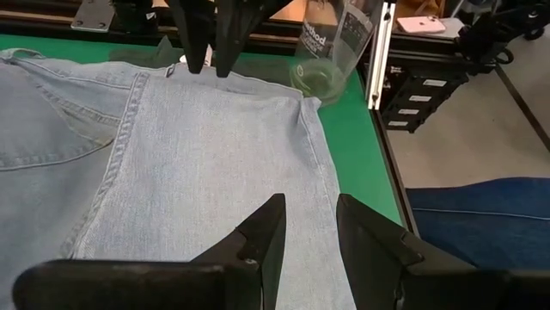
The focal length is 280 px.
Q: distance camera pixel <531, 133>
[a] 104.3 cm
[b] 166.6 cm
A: [b]
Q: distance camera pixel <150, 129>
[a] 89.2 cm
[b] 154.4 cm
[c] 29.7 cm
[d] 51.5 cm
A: [c]
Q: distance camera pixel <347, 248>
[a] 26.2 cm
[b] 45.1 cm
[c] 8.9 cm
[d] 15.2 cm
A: [c]
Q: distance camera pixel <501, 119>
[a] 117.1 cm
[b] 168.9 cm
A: [b]
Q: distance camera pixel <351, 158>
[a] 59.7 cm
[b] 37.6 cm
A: [b]
